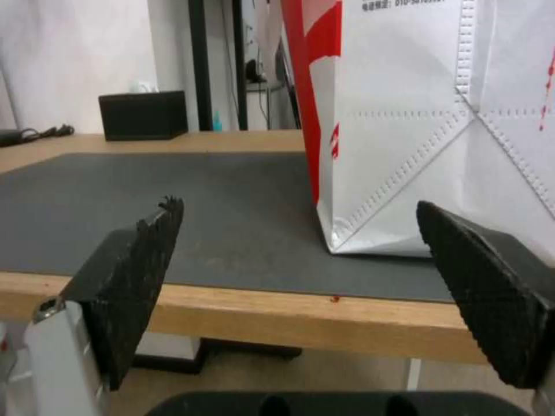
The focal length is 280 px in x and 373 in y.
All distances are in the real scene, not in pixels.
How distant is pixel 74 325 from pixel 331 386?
1181 millimetres

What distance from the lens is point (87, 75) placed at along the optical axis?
2.954 ft

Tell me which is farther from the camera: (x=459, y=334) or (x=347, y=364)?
(x=347, y=364)

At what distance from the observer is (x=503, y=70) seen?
0.205 m

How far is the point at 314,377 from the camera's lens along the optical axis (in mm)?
1133

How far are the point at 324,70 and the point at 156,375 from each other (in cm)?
124.7

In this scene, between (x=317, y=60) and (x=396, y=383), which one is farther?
(x=396, y=383)

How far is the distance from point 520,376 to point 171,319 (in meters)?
0.241

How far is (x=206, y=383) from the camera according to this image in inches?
44.52

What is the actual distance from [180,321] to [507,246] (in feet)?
0.780

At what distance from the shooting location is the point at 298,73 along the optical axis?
10.97 inches

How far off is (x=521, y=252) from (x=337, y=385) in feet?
3.778

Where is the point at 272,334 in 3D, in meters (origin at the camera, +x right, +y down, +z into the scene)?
(-0.005, 0.081, 0.237)

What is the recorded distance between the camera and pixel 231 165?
546 mm

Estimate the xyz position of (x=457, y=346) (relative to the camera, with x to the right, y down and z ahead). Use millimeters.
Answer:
(137, 80, 212)

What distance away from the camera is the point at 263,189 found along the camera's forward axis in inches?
17.22

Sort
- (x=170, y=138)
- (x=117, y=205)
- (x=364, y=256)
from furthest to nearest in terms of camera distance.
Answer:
(x=170, y=138) > (x=117, y=205) > (x=364, y=256)

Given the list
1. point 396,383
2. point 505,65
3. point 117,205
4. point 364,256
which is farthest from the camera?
point 396,383

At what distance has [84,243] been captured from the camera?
328mm

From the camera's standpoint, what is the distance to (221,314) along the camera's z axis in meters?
0.240

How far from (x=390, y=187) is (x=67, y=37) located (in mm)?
1061

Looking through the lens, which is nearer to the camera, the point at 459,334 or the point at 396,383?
the point at 459,334

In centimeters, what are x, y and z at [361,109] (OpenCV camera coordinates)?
(7.0, -6.2, 23.8)
